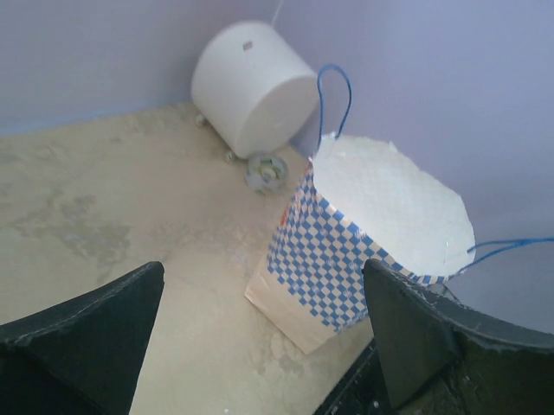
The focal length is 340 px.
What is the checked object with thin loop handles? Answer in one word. Bag
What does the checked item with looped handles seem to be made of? Paper or thin card
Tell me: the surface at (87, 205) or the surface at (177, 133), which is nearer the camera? the surface at (87, 205)
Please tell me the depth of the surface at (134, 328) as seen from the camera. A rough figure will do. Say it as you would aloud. twelve centimetres
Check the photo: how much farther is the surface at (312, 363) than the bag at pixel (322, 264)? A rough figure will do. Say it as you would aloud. twelve centimetres
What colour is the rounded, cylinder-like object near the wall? The rounded, cylinder-like object is white.
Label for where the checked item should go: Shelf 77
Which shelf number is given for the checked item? Shelf 77
